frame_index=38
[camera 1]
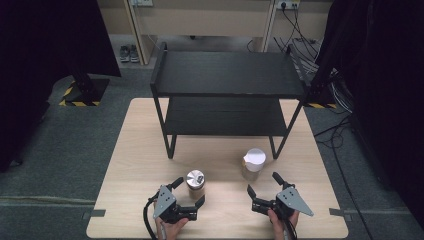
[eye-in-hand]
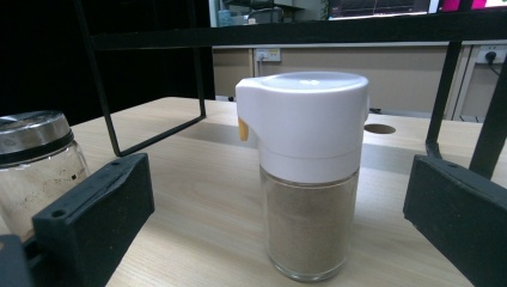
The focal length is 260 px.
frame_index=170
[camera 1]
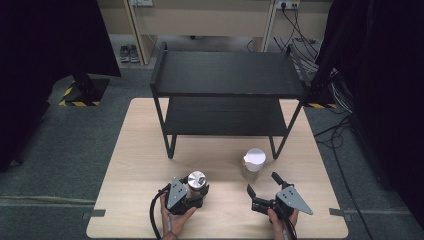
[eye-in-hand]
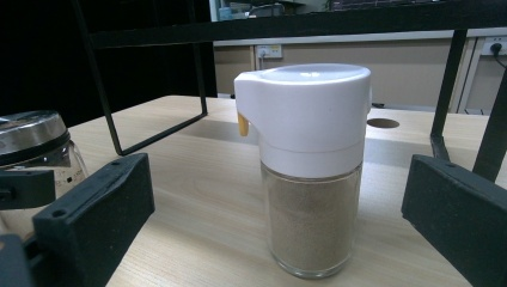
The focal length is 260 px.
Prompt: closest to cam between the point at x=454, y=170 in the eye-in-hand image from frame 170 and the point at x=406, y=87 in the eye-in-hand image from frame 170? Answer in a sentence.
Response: Of the point at x=454, y=170 in the eye-in-hand image from frame 170 and the point at x=406, y=87 in the eye-in-hand image from frame 170, nearest the camera position is the point at x=454, y=170 in the eye-in-hand image from frame 170.

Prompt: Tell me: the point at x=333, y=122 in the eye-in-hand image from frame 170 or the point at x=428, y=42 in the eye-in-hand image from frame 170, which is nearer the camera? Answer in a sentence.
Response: Weighing the point at x=333, y=122 in the eye-in-hand image from frame 170 against the point at x=428, y=42 in the eye-in-hand image from frame 170 for camera distance, the nearer is the point at x=333, y=122 in the eye-in-hand image from frame 170.

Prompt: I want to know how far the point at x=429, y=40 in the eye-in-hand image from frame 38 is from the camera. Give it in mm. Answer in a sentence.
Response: Seen from the camera, the point at x=429, y=40 in the eye-in-hand image from frame 38 lies at a depth of 162 mm.

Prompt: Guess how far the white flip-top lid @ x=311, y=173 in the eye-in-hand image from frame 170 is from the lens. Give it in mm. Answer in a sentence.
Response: Seen from the camera, the white flip-top lid @ x=311, y=173 in the eye-in-hand image from frame 170 lies at a depth of 130 mm.

